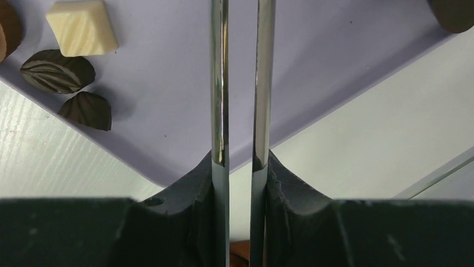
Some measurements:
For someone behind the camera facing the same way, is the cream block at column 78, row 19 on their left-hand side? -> yes
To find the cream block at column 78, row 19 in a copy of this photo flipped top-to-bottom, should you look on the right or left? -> left
